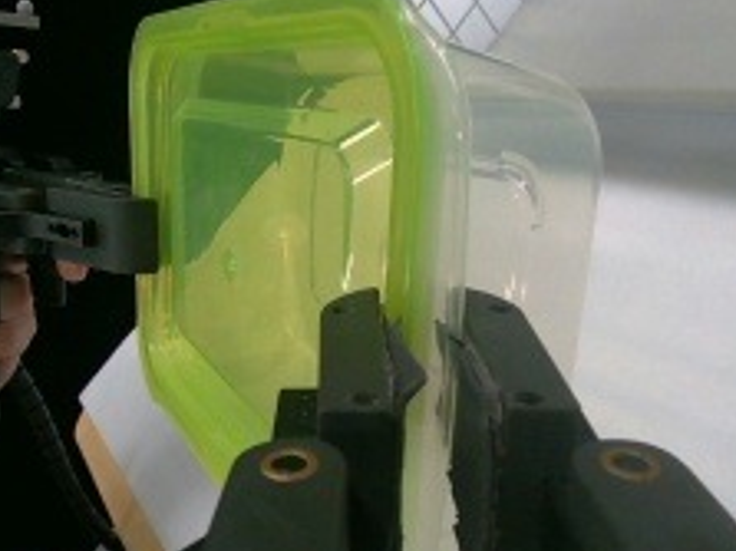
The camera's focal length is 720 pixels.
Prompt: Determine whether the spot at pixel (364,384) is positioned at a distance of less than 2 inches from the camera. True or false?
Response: false

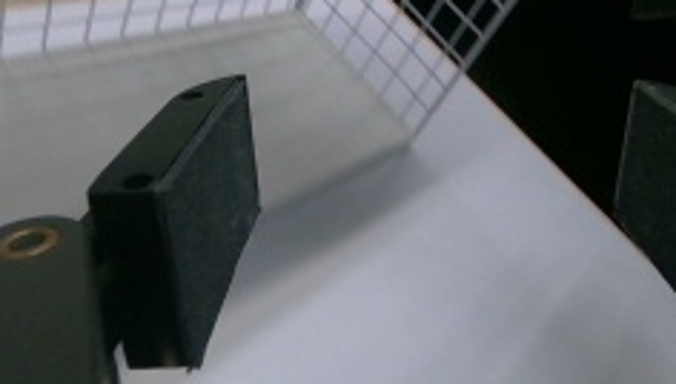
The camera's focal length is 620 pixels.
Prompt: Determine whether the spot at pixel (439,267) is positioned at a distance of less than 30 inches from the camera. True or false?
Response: true

